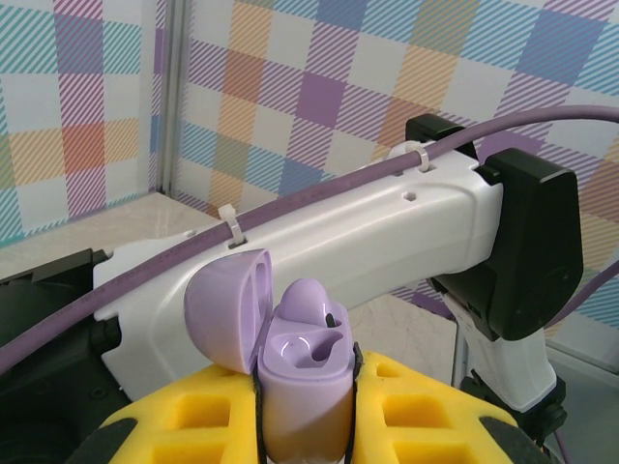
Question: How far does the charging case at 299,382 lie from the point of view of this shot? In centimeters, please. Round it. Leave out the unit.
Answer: 7

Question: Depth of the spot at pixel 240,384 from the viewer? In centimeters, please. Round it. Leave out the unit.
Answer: 7

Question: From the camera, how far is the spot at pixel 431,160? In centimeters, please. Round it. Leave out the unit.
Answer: 18

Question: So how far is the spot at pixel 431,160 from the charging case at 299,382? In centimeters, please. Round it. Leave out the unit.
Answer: 15

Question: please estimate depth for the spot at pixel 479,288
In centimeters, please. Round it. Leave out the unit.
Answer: 22

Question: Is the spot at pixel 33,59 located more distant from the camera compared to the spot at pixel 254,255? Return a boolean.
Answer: True

